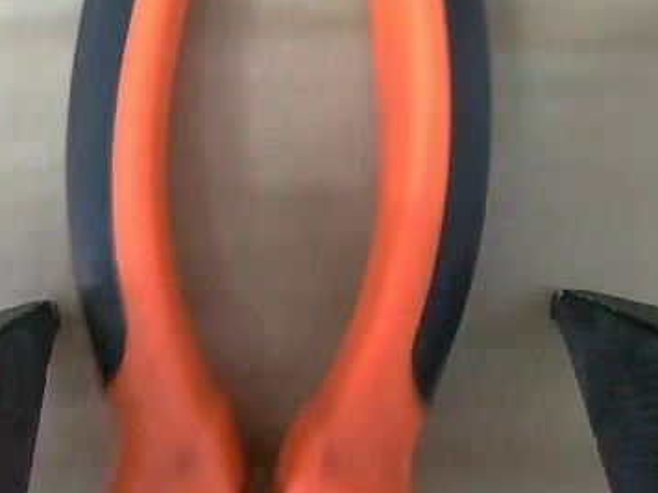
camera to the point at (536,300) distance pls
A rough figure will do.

106 millimeters.

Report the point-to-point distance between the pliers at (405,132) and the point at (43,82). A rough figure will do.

51 millimeters.

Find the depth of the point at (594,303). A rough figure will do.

92 millimeters.

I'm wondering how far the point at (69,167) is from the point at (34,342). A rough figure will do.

23 millimeters.

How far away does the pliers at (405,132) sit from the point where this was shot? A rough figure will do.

93 millimeters.

